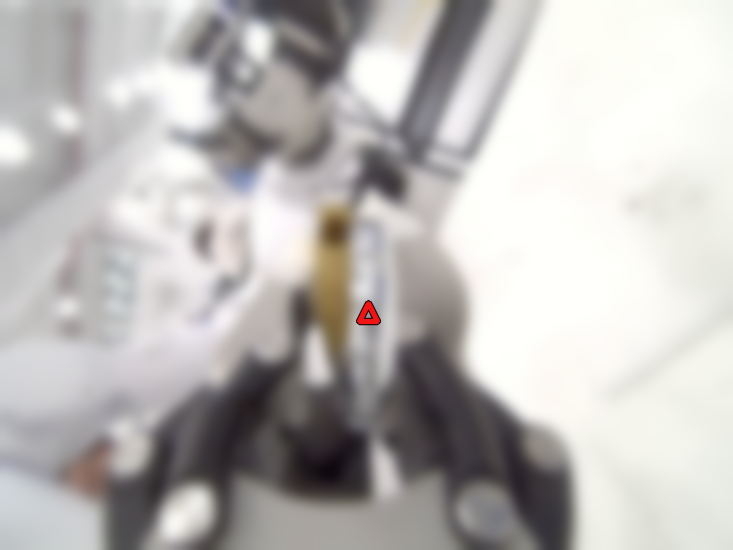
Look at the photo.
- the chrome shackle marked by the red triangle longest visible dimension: 0.05 m
